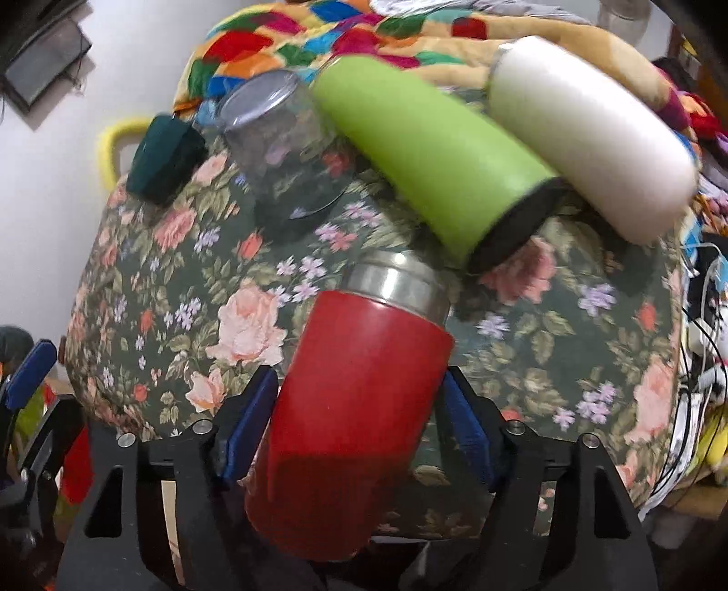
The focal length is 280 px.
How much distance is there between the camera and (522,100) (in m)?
0.107

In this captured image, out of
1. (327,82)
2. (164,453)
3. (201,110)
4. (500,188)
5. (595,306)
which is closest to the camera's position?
(164,453)

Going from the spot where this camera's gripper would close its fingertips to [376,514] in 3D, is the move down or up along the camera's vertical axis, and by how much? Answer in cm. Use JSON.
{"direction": "down", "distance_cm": 4.9}

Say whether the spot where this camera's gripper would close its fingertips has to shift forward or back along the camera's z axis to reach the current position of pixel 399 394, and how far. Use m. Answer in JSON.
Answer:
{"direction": "back", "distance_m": 0.037}

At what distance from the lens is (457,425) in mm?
89

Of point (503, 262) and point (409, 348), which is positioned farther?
point (503, 262)

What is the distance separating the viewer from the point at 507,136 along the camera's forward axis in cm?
9.7

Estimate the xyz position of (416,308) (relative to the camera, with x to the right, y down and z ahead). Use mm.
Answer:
(22, 3, 99)

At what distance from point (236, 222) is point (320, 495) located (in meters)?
0.187

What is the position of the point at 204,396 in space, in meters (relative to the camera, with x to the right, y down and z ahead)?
(-0.101, 0.064, 0.161)

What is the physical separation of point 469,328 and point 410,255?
2.04 inches

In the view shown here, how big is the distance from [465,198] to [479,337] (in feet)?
0.232

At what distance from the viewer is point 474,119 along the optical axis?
102 mm

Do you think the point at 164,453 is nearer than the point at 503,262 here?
Yes

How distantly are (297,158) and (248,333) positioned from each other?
10.8 cm

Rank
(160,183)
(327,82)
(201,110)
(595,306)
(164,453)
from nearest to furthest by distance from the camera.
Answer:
(164,453) → (595,306) → (327,82) → (160,183) → (201,110)

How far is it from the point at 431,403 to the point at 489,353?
0.158ft

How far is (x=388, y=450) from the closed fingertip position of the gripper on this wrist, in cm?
4.4

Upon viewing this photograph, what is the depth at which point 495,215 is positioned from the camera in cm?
9.0

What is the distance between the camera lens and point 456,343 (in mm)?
135

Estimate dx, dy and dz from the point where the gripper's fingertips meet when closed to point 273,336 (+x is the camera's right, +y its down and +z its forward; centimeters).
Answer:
(-4.9, -1.5, 3.1)

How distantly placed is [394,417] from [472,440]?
0.093ft

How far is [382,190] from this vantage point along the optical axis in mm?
171

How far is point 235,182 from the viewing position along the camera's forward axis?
0.210 metres

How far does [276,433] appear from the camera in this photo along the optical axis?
9.6cm

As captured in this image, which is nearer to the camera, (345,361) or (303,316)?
(345,361)

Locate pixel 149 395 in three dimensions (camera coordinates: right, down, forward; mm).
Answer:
(-167, 77, 174)
